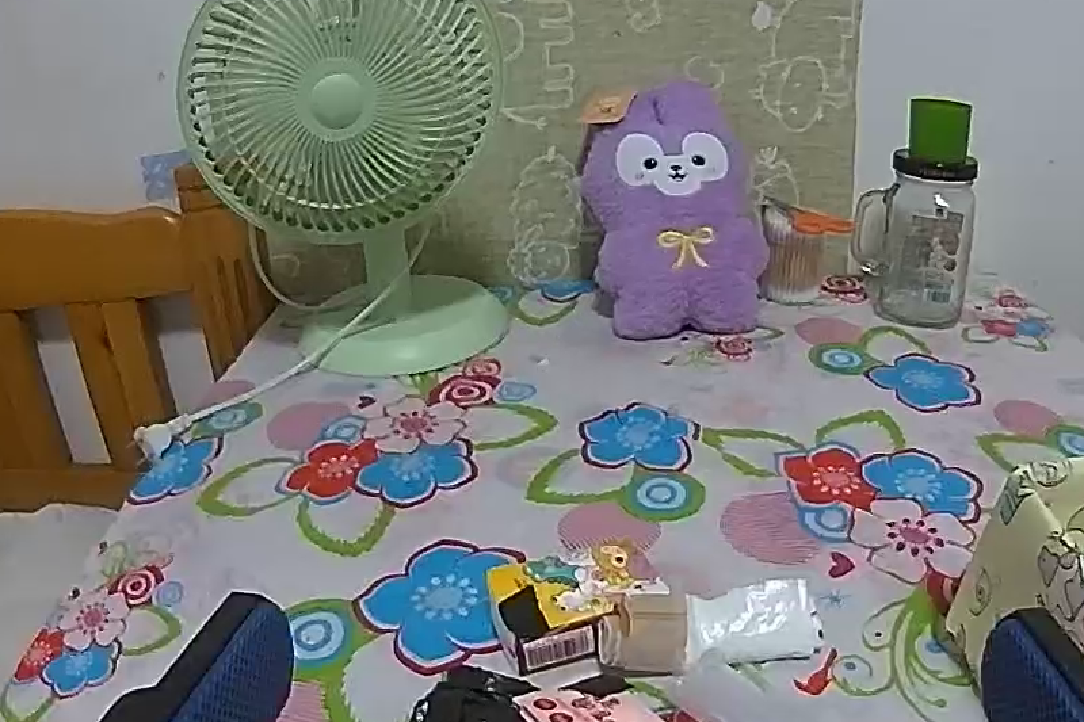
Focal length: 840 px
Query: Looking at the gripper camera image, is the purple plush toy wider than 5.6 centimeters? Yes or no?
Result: Yes.
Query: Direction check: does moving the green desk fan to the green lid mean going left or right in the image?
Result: Right.
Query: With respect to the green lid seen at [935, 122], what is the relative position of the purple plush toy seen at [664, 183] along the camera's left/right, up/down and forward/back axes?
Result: 21.7 centimeters to the left / 5.0 centimeters down / 3.3 centimeters forward.
